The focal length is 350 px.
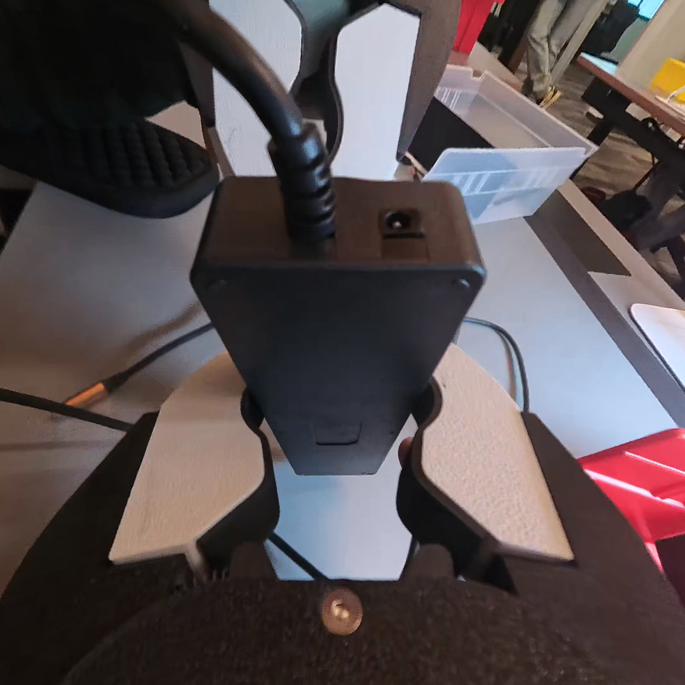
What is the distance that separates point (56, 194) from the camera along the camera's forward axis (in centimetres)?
30.3

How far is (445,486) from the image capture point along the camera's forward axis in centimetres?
7.0

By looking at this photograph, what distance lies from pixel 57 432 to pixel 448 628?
22.5 cm

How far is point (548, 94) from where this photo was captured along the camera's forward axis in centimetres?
356.3

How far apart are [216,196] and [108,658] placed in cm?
6.7

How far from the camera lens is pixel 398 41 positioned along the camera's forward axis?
0.120 metres

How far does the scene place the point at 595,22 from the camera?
4681 millimetres

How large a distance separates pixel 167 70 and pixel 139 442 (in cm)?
26.3

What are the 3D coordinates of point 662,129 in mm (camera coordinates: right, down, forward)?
(1498, -988, 1732)

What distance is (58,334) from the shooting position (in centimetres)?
22.7

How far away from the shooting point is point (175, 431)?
8.3 cm

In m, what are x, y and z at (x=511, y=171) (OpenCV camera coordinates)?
(0.184, -0.184, 0.400)

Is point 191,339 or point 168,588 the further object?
point 191,339

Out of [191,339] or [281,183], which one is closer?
[281,183]

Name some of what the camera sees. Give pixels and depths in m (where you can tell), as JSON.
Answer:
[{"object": "clear plastic tray", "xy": [508, 154]}, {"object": "black multi-port USB hub", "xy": [337, 342], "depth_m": 0.068}]

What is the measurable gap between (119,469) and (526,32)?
4110mm

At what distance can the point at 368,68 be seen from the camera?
4.74 inches

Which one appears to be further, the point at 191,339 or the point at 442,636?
the point at 191,339
